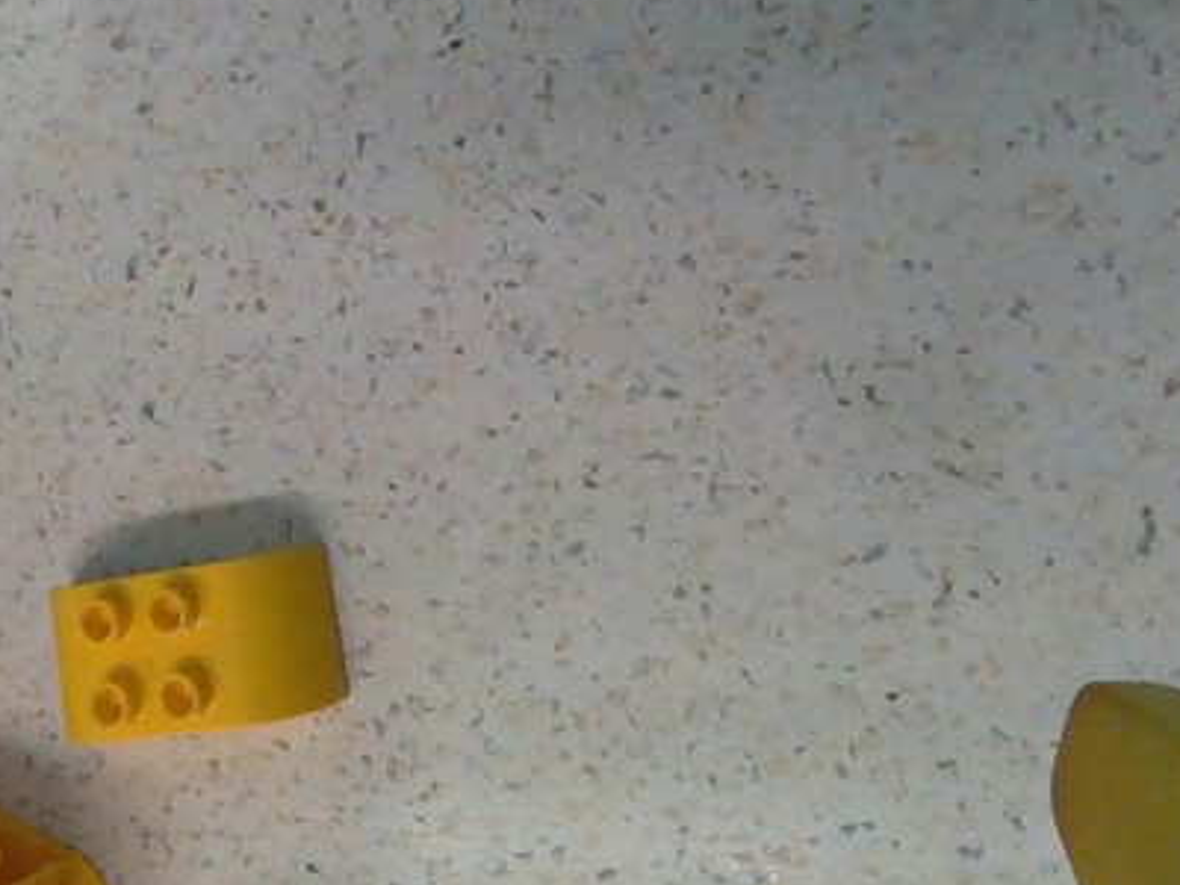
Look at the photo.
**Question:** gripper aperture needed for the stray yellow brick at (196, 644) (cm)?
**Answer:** About 3.1 cm, judging by the image.

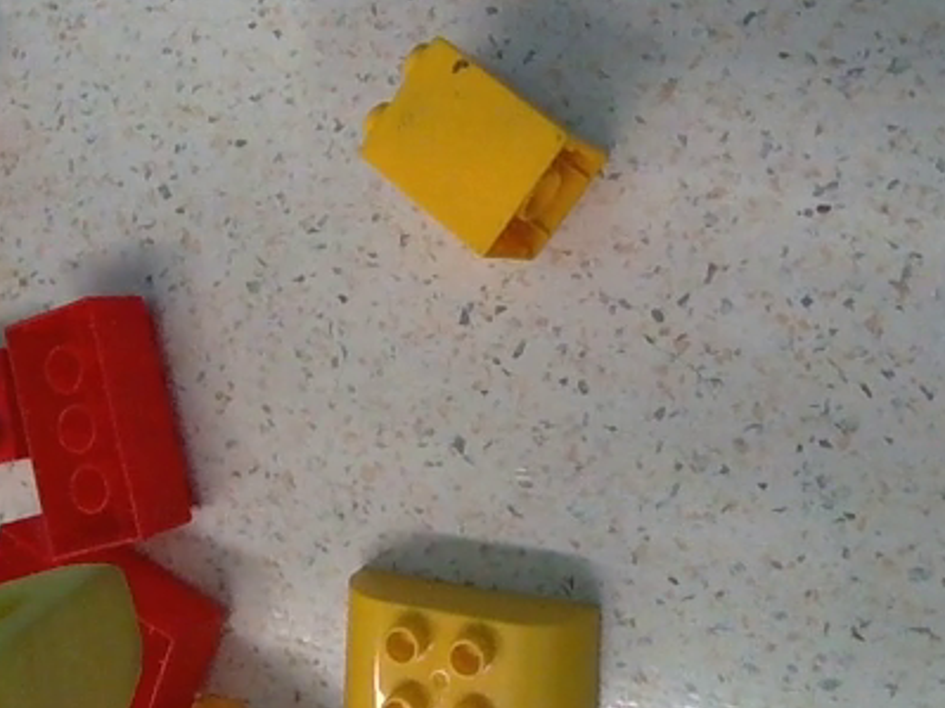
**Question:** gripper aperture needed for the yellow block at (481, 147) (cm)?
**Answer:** About 3.1 cm, judging by the image.

